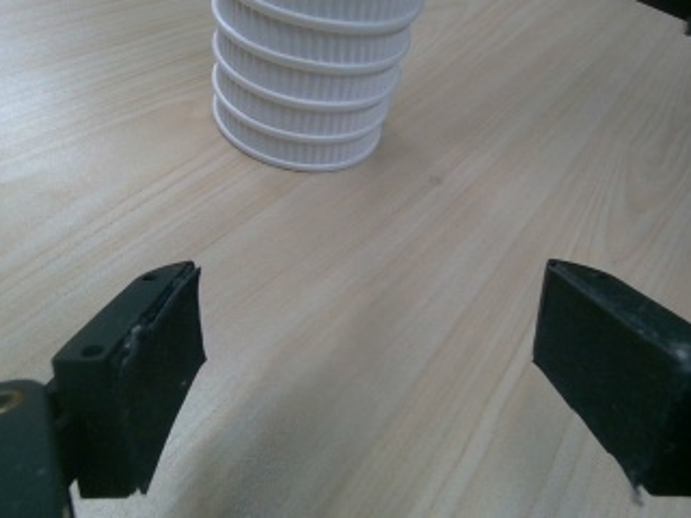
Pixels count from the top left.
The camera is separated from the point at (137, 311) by 72 millimeters.
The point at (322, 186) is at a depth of 193 millimeters.
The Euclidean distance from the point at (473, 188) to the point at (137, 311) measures 174 millimeters.
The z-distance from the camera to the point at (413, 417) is 138 millimeters.
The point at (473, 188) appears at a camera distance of 215 millimeters.
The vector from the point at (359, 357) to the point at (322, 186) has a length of 78 millimeters.
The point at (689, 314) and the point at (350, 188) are 145 millimeters apart.
